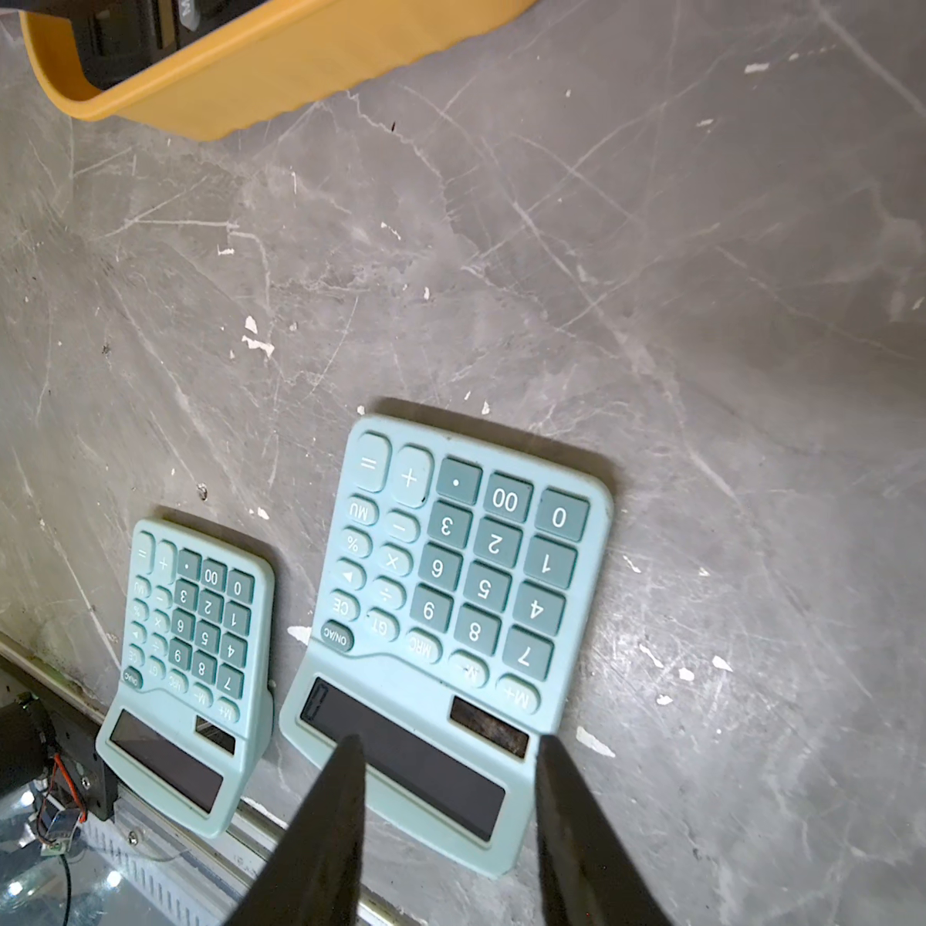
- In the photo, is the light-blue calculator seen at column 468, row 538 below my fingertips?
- No.
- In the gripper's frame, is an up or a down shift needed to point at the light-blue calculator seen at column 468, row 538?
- The gripper should go down.
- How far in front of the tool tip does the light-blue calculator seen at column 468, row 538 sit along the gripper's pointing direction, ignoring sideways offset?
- Around 11.4 centimetres to go.
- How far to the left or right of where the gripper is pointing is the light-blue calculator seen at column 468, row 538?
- 1.1 centimetres right, roughly.
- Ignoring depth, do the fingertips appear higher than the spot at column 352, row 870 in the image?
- Yes.
